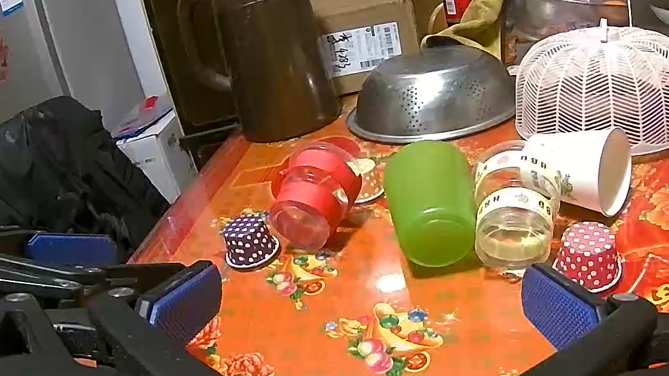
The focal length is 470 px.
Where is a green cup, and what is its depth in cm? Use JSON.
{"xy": [429, 186], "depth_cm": 33.5}
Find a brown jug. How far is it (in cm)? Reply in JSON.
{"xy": [281, 86], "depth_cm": 64.6}
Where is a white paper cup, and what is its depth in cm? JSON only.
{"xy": [595, 163], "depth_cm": 31.3}
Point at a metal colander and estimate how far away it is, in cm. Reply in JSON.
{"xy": [450, 92], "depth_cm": 56.6}
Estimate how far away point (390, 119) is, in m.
0.584
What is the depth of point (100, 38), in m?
1.474
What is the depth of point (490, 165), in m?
0.334
